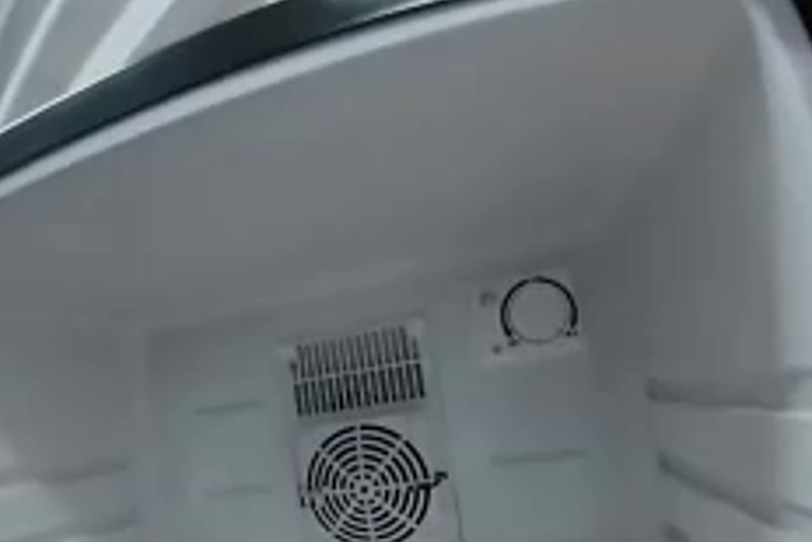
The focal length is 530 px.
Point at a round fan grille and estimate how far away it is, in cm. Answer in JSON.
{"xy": [372, 480], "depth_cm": 32.6}
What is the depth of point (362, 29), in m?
0.133
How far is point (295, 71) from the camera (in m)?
0.139
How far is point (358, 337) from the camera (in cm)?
34.5
